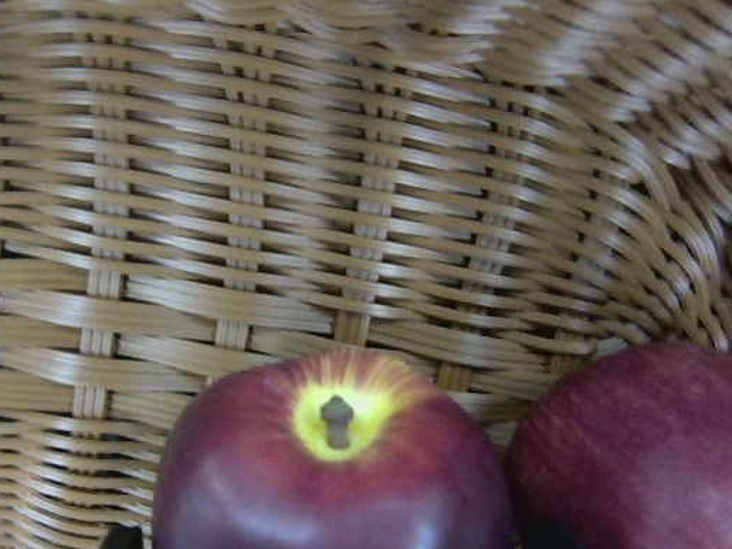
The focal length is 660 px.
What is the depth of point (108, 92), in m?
0.16
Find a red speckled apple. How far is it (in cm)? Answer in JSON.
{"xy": [332, 507], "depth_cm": 12.3}
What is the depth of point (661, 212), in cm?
17.4
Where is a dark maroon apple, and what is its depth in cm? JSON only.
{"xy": [620, 457], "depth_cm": 13.2}
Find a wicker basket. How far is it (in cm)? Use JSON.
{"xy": [118, 185], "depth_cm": 16.4}
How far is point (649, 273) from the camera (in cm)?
17.8
